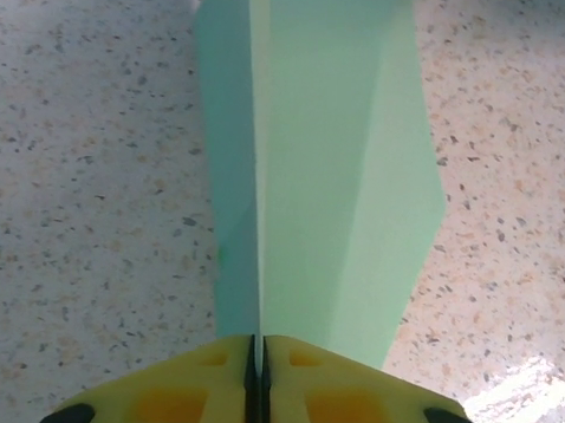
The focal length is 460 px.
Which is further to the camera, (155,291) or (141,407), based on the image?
(155,291)

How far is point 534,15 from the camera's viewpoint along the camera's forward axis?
0.188 m

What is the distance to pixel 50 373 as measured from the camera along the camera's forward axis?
0.515ft

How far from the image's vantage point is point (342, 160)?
6.89 inches

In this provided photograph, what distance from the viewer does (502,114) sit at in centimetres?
18.2

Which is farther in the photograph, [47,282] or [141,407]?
[47,282]

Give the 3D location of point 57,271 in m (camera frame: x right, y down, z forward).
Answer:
(-0.081, 0.022, 0.161)

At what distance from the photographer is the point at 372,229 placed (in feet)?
0.566

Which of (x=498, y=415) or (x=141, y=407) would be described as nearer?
(x=141, y=407)

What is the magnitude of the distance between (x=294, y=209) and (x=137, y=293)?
0.064 metres

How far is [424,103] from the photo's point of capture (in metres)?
0.180

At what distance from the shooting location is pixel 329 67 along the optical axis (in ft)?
0.586

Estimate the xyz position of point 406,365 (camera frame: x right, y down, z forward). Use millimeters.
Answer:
(43, 54, 167)

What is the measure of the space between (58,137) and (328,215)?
0.347ft

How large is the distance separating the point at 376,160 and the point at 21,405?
0.504 ft

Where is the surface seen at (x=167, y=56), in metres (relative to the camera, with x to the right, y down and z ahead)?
(-0.045, -0.061, 0.174)

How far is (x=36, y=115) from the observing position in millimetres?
168

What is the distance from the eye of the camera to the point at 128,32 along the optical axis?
0.573 feet

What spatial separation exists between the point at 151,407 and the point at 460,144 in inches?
5.93

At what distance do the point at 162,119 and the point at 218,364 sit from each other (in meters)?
0.118
